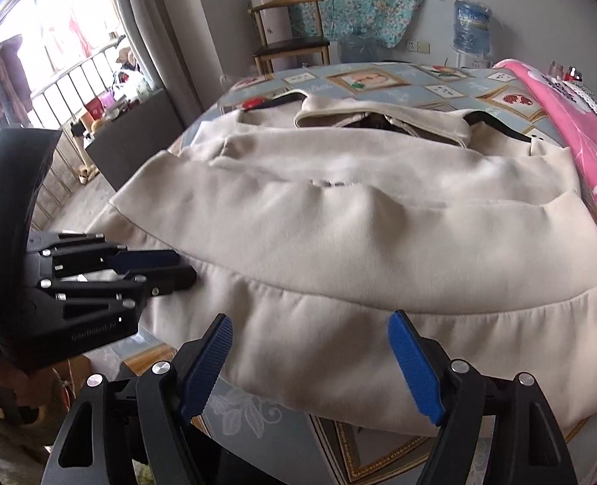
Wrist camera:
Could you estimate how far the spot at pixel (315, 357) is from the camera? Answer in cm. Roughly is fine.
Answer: 12 centimeters.
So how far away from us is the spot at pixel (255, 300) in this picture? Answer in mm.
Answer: 147 millimeters.
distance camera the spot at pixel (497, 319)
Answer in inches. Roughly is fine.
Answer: 5 inches.
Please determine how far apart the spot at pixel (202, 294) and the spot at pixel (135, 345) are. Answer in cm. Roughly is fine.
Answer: 9 centimeters.
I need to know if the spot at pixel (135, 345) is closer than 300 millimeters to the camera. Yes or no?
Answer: Yes.
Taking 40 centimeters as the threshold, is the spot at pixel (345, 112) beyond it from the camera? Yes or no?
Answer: No.
